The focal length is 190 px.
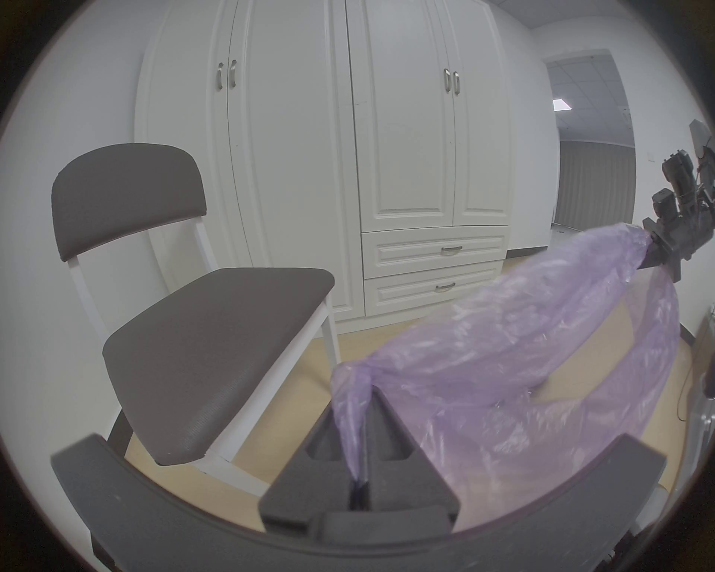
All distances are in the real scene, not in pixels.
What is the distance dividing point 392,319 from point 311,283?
630mm

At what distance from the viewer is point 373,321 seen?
2.850ft

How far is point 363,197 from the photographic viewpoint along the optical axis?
619 millimetres

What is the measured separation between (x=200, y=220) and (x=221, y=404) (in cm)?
51.2

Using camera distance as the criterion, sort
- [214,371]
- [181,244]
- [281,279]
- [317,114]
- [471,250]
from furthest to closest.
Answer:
[471,250] > [181,244] > [317,114] > [281,279] > [214,371]

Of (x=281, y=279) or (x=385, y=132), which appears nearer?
(x=281, y=279)

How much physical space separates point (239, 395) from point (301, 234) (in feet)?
1.841

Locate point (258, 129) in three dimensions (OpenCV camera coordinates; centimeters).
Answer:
(-30.3, -48.3, 44.8)

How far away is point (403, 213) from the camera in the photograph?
0.675m

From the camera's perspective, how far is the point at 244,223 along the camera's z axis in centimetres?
56.6

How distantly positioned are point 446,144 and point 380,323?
799 mm

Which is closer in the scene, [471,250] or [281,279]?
[281,279]

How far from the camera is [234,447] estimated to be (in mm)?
150

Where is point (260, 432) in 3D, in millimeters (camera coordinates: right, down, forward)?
(-290, 437, 455)

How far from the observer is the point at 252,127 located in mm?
440

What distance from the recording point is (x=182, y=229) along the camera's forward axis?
0.510 metres

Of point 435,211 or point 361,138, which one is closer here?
point 361,138

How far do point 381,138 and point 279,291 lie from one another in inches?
23.28

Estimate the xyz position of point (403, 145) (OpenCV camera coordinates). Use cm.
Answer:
(16.0, -48.7, 56.4)

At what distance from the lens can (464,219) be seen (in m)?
0.739

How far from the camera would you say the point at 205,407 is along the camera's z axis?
120mm

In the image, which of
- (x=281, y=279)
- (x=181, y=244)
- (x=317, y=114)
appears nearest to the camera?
(x=281, y=279)

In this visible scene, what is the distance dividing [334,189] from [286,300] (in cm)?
45.9
